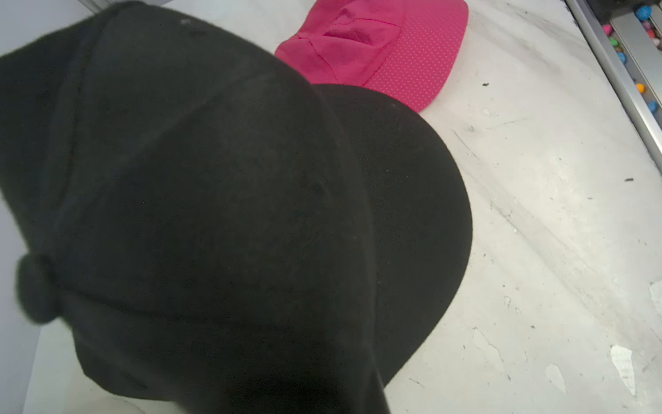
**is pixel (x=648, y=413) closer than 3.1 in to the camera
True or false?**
False

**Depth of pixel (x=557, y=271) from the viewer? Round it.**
9 in

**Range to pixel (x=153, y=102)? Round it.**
3 in

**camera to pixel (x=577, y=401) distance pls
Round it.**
8 in

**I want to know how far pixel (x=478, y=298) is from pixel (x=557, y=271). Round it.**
3 in

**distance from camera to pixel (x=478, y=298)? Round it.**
10 in

